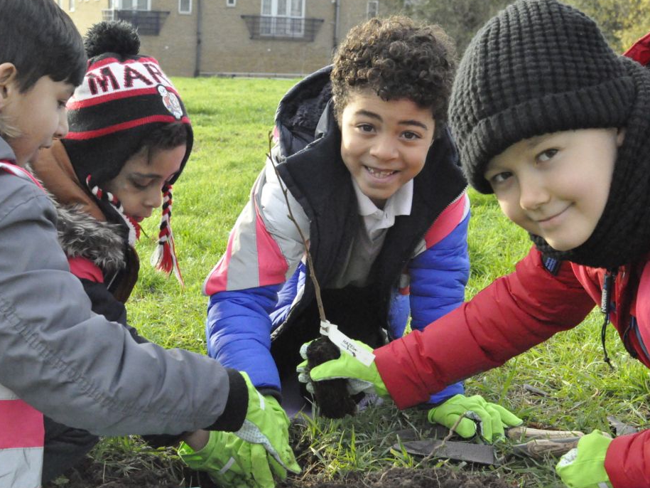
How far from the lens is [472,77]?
6.15 ft

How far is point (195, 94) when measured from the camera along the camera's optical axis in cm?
1452

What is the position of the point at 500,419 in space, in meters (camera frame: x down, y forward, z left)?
(0.60, 2.67, -0.60)

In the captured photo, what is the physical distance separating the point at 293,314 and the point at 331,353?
0.42 m

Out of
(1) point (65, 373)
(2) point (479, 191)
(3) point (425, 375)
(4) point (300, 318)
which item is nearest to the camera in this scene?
(1) point (65, 373)

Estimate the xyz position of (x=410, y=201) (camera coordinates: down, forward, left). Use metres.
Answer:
(-0.15, 2.85, -0.31)

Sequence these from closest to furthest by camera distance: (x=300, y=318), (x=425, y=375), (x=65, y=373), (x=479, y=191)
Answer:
(x=65, y=373), (x=479, y=191), (x=425, y=375), (x=300, y=318)

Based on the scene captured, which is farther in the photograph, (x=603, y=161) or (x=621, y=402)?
(x=621, y=402)

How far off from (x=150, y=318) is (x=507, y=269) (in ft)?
6.08

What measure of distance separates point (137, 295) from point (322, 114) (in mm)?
1541

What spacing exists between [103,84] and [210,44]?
28555 mm

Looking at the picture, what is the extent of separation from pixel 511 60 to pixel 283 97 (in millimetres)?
1238

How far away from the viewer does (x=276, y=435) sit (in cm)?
228

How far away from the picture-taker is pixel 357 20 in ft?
101

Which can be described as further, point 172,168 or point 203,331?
point 203,331

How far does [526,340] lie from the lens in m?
2.51

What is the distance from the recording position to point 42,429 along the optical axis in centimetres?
180

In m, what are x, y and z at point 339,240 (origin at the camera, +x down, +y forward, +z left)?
(-0.01, 2.82, -0.05)

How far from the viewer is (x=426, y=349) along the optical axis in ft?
8.26

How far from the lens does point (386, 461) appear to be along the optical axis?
2449mm

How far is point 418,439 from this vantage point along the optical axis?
8.55 feet

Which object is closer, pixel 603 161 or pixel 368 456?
pixel 603 161

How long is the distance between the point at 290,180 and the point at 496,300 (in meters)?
0.79
